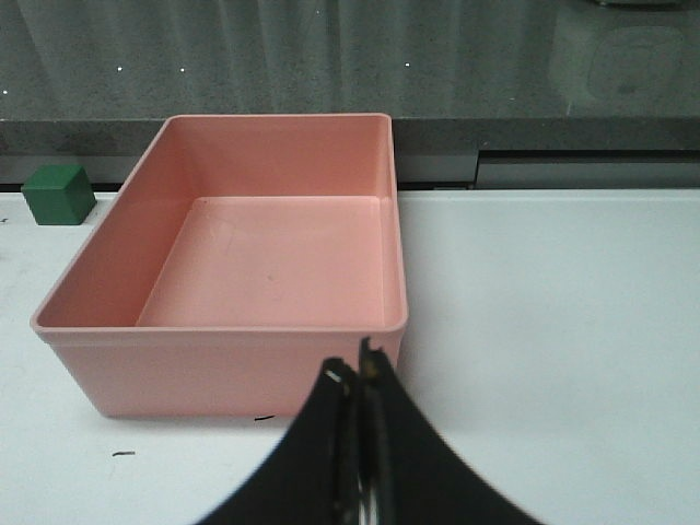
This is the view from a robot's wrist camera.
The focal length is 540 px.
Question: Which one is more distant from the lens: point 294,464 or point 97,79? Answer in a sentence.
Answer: Of point 294,464 and point 97,79, the camera is farther from point 97,79.

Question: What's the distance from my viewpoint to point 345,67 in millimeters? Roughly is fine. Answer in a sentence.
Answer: Point 345,67 sits 718 mm from the camera.

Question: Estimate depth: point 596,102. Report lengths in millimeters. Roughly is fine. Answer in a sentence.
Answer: In this image, the depth of point 596,102 is roughly 613 mm.

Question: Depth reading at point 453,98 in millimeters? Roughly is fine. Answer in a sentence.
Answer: In this image, the depth of point 453,98 is roughly 629 mm.

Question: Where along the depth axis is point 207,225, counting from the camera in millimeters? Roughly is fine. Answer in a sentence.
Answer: In camera coordinates, point 207,225 has a depth of 594 mm.

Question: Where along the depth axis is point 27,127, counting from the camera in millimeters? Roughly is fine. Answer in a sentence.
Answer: The depth of point 27,127 is 608 mm.

